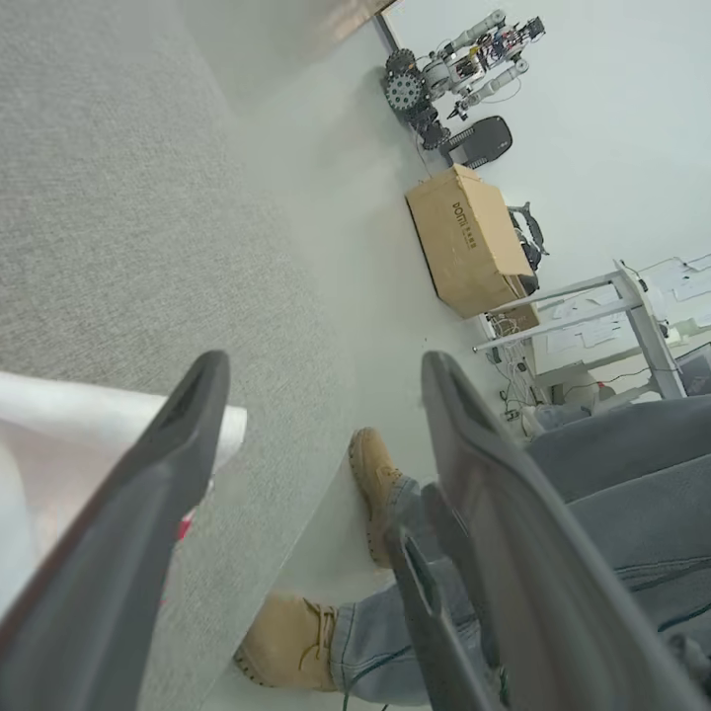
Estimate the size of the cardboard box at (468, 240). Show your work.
True span ≈ 67.1 cm
Opposite edges: (442, 172), (495, 307)
Span in the image = √((495 − 442)² + (307 − 172)²) = 145 px
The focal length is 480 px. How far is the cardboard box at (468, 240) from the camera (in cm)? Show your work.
Depth = focal length × true span ÷ span in the image = 480 × 67.1 ÷ 145 = 222.1 cm
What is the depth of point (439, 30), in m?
3.357
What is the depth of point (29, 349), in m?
0.176
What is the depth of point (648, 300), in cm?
202.2
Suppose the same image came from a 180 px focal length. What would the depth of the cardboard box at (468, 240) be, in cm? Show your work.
Depth = focal length × true span ÷ span in the image = 180 × 67.1 ÷ 145 = 83.3 cm
